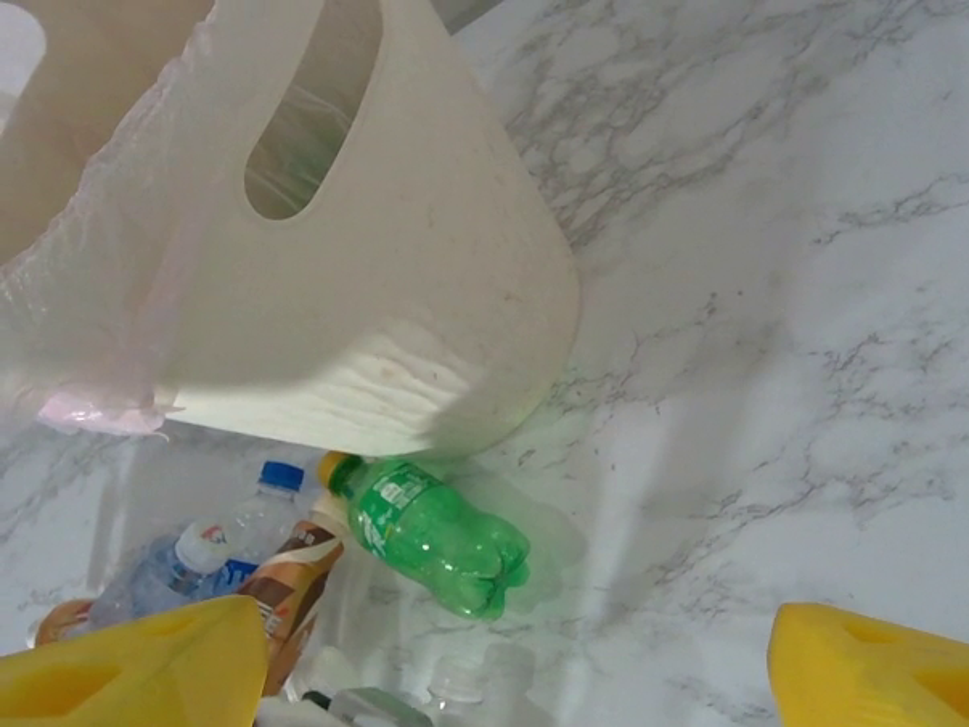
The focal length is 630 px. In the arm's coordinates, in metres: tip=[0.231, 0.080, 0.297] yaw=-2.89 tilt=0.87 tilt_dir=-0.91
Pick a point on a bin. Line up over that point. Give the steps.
Bin: pixel (418, 274)
Spot straight below the gripper: (751, 623)
Offset right in the image ≈ -0.095 m
Offset up in the image ≈ 0.138 m
Image right, in the arm's axes = (cos(yaw), sin(yaw)) = (cos(-2.89), sin(-2.89)) = (-0.969, -0.249)
Image up, in the arm's axes = (-sin(yaw), cos(yaw)) = (0.249, -0.969)
Move = offset right * image right + offset up * image up = -0.095 * (-0.969, -0.249) + 0.138 * (0.249, -0.969) = (0.126, -0.110) m
Target = tip + move = (0.231, 0.080) + (0.126, -0.110) = (0.357, -0.030) m
Length of the move = sqrt(0.126^2 + (-0.110)^2) = 0.167 m
Lined up already (within 0.02 m)? 0.167 >= 0.02, so no
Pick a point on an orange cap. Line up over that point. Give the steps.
Orange cap: pixel (330, 465)
Spot straight below the gripper: (751, 623)
Offset right in the image ≈ -0.254 m
Offset up in the image ≈ 0.100 m
Image right, in the arm's axes = (cos(yaw), sin(yaw)) = (cos(-2.89), sin(-2.89)) = (-0.969, -0.249)
Image up, in the arm's axes = (-sin(yaw), cos(yaw)) = (0.249, -0.969)
Move = offset right * image right + offset up * image up = -0.254 * (-0.969, -0.249) + 0.100 * (0.249, -0.969) = (0.271, -0.034) m
Target = tip + move = (0.231, 0.080) + (0.271, -0.034) = (0.502, 0.046) m
Length of the move = sqrt(0.271^2 + (-0.034)^2) = 0.273 m
Lined up already (within 0.02 m)? 0.273 >= 0.02, so no
